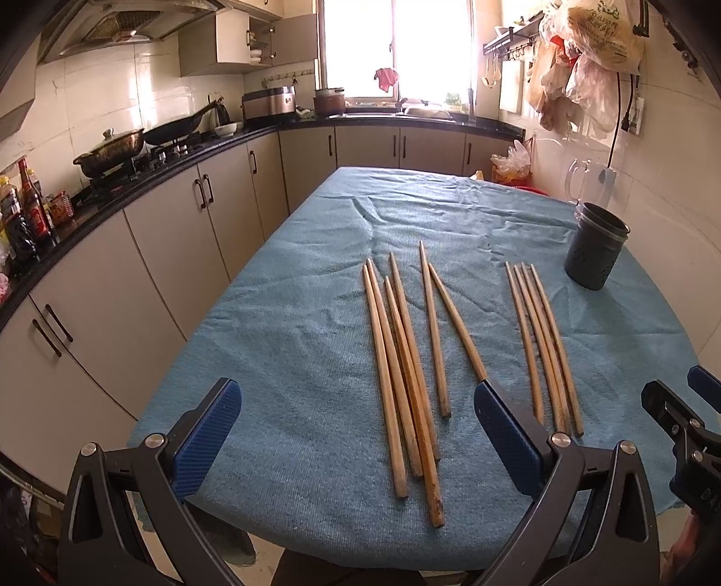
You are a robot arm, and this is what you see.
Query: Tell me the distance from the viewpoint to the point at 299,405.
Result: 0.186 m
Query: Estimate the distance from the camera to the blue cloth at 293,343.
Result: 0.229 m
Query: checking depth order, the point at 394,240 or the point at 392,109 nearer the camera?
Result: the point at 394,240
Query: how far is it the point at 259,286 to the blue cloth at 293,343
Result: 0.093 m
Query: Estimate depth: the point at 378,496.
Result: 0.135 m
Query: what's the gap in depth from the point at 369,345 to the point at 270,110
Result: 1.064 m
Query: Please report the distance between the lens and the point at 259,286.
Result: 0.287 m
